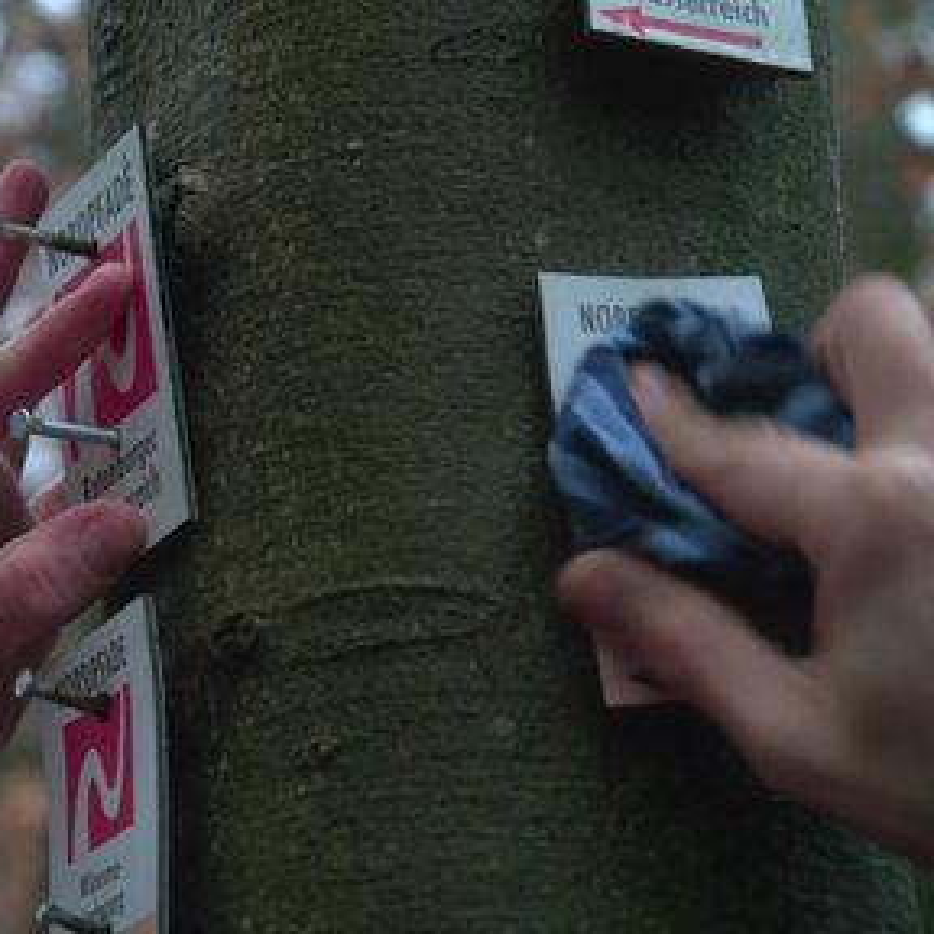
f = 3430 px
Compute the depth of the small white label at (588,329) in camera coordinates.
Options: 183.1 centimetres | 129.1 centimetres | 259.6 centimetres | 91.1 centimetres
91.1 centimetres
Calculate the distance from the nail at (34,235) to the sign with red logo at (128,351).
Options: 3.7 centimetres | 7.3 centimetres
7.3 centimetres
Straight-line distance, the small white label at (588,329) to the blue cloth at (640,471)?
Options: 5.9 centimetres | 3.6 centimetres
5.9 centimetres
Which is further into the scene, the nail at (34,235) or the blue cloth?
Options: the blue cloth | the nail
the nail
From where this photo was taken, how far away is the sign with red logo at (128,351)?
Options: 99.0 centimetres | 23.8 centimetres | 11.6 centimetres | 48.5 centimetres
99.0 centimetres
Could you estimate how far the point at (805,488) is from the camera?
Options: 157.8 centimetres | 81.8 centimetres
81.8 centimetres
